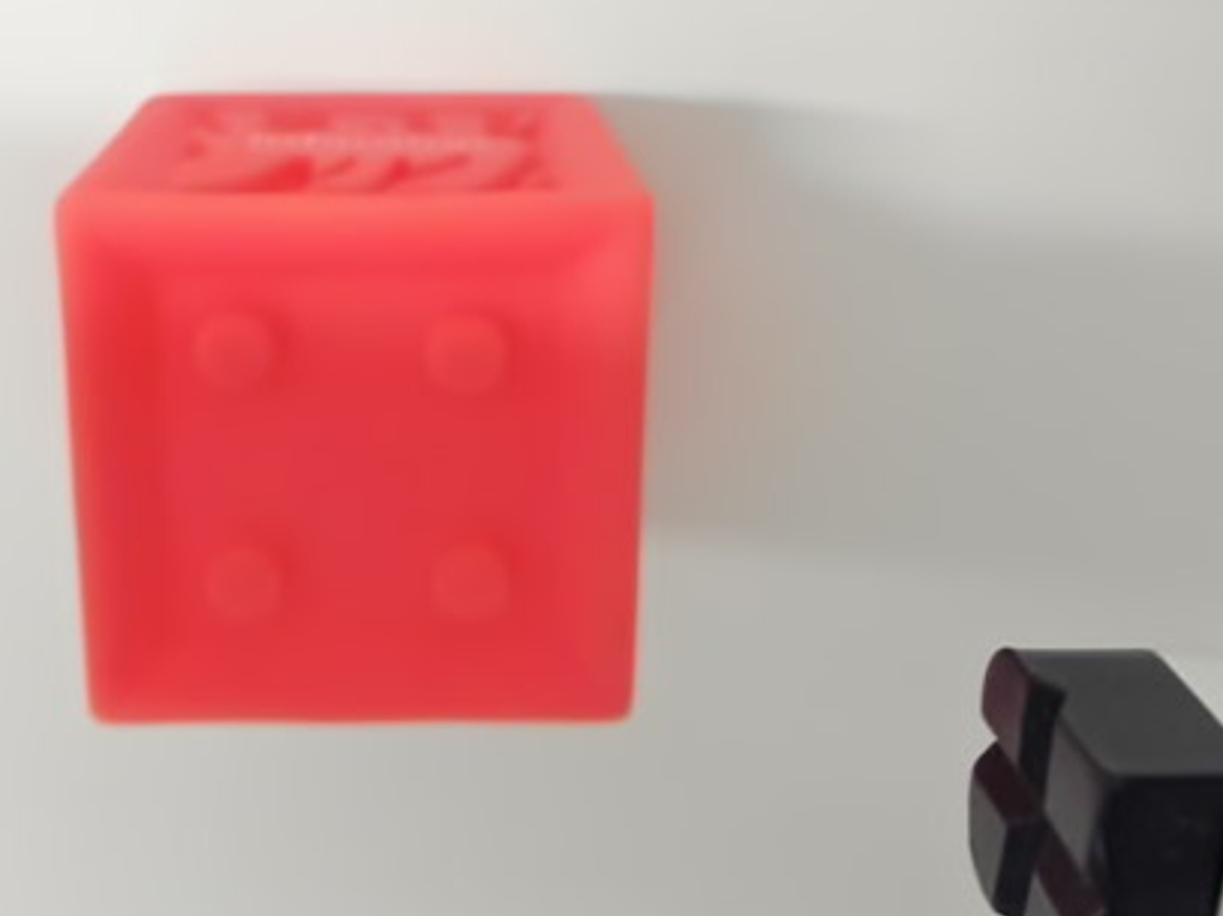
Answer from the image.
**Question:** Would the red cube at (x=359, y=313) make it through a 4.1 centimetres-wide passage?
a: No
b: Yes
**Answer:** a: No

**Question:** please estimate depth for the red cube at (x=359, y=313)
a: 6.8 centimetres
b: 14.1 centimetres
**Answer:** b: 14.1 centimetres

